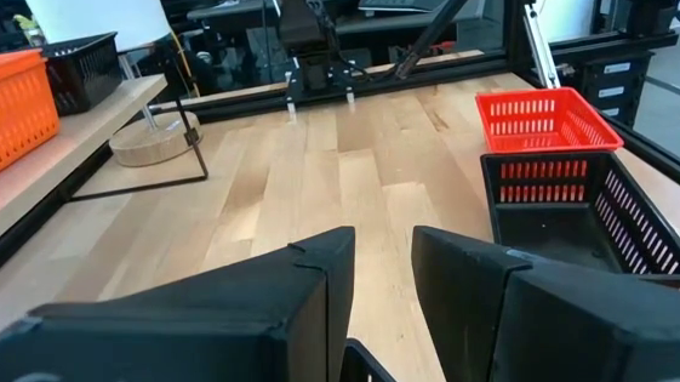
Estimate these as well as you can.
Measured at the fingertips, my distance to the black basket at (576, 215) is 12.6 inches.
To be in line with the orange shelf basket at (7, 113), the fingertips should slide 9.8 inches left.
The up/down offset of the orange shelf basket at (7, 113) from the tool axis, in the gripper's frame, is 0.2 inches up.
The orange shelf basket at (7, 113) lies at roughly 10.7 inches from the camera.
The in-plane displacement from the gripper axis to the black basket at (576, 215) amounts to 7.8 inches right and 3.9 inches down.
